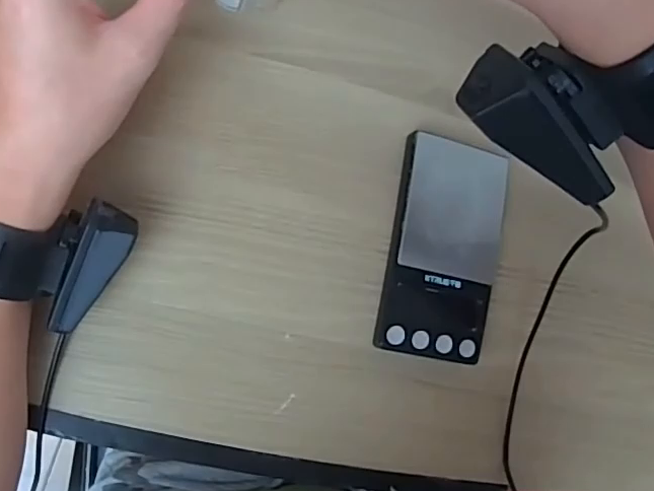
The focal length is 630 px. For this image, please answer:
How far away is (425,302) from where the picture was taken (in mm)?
383

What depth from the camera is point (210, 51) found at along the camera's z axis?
0.374 m

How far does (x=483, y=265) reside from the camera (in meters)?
0.391

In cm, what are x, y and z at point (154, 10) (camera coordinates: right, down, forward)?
(-7.3, -10.5, 25.5)

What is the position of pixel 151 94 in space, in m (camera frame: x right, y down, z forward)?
(-0.105, -0.094, 0.363)

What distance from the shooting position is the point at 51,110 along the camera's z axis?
0.240 metres

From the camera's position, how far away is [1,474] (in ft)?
0.944

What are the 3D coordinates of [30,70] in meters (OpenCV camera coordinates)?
(-0.120, -0.075, 0.231)

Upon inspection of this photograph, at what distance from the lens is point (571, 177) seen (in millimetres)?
226

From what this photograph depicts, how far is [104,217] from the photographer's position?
29.2cm

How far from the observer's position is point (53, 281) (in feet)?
0.945

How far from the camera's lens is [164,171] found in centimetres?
36.3
